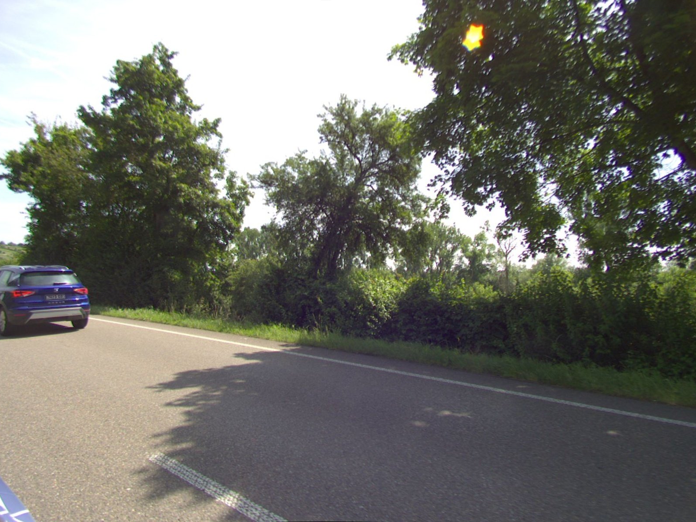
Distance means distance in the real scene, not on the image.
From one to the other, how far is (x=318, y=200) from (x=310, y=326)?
140 inches

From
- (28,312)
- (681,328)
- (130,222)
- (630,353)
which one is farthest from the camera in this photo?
(130,222)

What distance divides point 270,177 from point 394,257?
569 cm

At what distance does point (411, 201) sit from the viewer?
1454 centimetres

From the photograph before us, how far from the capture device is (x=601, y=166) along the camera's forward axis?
1189 centimetres

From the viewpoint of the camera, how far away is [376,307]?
415 inches

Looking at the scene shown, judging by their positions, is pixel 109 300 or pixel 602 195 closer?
pixel 109 300

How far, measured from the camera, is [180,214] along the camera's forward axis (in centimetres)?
1661

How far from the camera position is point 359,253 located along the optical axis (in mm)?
15841

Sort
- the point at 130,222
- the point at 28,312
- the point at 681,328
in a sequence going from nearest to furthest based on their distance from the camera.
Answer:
the point at 681,328 → the point at 28,312 → the point at 130,222

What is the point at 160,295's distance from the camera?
51.4 feet

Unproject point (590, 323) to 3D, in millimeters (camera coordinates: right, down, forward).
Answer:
(4240, 1065, 7825)

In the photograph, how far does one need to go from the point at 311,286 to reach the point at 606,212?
7.32 m

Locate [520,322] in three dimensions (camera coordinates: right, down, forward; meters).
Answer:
(3.28, 1.13, 8.40)

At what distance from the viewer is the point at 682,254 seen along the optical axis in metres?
8.22

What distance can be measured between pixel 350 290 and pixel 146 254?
31.2ft

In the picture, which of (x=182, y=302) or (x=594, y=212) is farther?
(x=182, y=302)

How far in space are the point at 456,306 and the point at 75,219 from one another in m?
20.4

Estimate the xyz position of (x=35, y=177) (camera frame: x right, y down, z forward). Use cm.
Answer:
(-1483, -386, 1991)

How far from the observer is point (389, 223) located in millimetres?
14498

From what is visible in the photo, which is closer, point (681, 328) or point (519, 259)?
point (681, 328)

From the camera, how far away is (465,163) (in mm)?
9922

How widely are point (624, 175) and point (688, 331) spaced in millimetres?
6128
